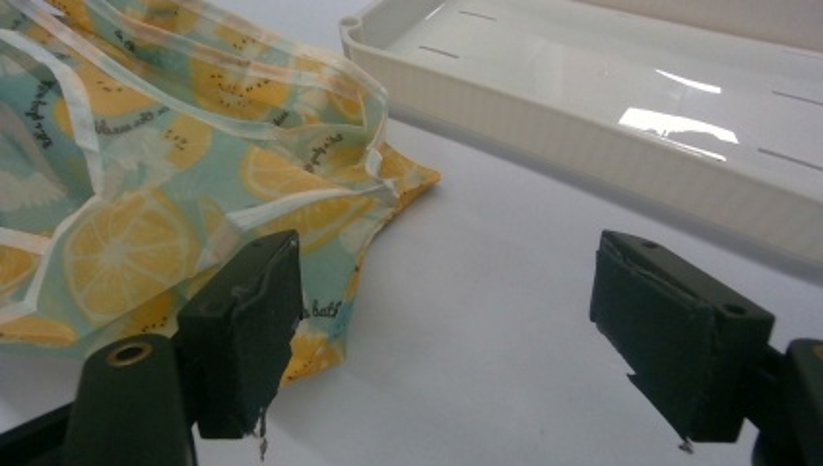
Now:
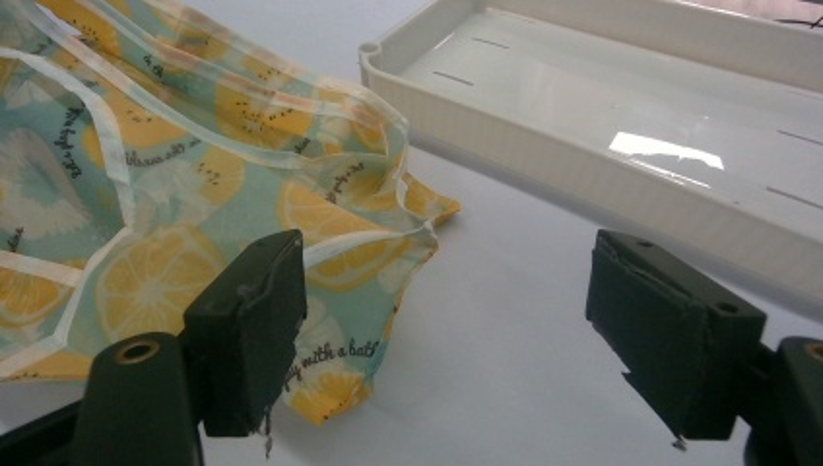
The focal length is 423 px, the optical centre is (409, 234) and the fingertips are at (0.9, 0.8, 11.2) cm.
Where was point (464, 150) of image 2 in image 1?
[448, 122]
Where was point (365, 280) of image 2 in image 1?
[327, 240]
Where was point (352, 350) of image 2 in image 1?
[315, 311]
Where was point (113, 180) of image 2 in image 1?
[82, 148]
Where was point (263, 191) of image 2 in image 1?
[228, 155]
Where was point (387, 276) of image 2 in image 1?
[348, 236]
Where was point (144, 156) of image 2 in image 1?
[113, 124]
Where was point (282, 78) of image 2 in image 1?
[257, 47]
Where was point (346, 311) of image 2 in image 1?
[309, 272]
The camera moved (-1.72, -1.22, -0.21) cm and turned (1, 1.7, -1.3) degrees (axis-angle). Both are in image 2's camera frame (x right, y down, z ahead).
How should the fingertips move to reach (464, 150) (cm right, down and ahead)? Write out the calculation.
In image 1: (448, 122)
Lens distortion: small
Corrected for the turn = (448, 122) rotated by (-1, -1.7, 1.3) degrees = (438, 131)
Disparity in x = 438 - 464 = -26 px
Pixels from centre = 438 - 409 = 29 px
Depth = (focal length * move right - pixels from centre * move ahead) / disparity = (423 * (-1.72) - 29 * (-0.21)) / (-26) = (-727.56 - (-6.09)) / (-26) = -721.47 / (-26) = 27.7 cm
Right of the camera = (x - centre x) * depth / focal length = (464 - 409) * 27.7 / 423 = 3.6 cm
Down from the camera = (y - centre y) * depth / focal length = (150 - 234) * 27.7 / 423 = -5.5 cm
From the fingertips = (right, down, depth) - fingertips = (3.6, -5.5, 27.7) - (0.9, 0.8, 11.2) = (2.7, -6.3, 16.5) cm
Between the fingers? no
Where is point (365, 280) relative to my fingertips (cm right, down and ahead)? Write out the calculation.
In image 1: (327, 240)
Lens distortion: small
Corrected for the turn = (327, 240) rotated by (-1, -1.7, 1.3) degrees = (314, 245)
Disparity in x = 314 - 365 = -51 px
Pixels from centre = 314 - 409 = -95 px
Depth = (focal length * move right - pixels from centre * move ahead) / disparity = (423 * (-1.72) - (-95) * (-0.21)) / (-51) = (-727.56 - 19.95) / (-51) = -747.51 / (-51) = 14.7 cm
Right of the camera = (x - centre x) * depth / focal length = (365 - 409) * 14.7 / 423 = -1.5 cm
Down from the camera = (y - centre y) * depth / focal length = (280 - 234) * 14.7 / 423 = 1.6 cm
From the fingertips = (right, down, depth) - fingertips = (-1.5, 1.6, 14.7) - (0.9, 0.8, 11.2) = (-2.4, 0.8, 3.5) cm
Between the fingers? no
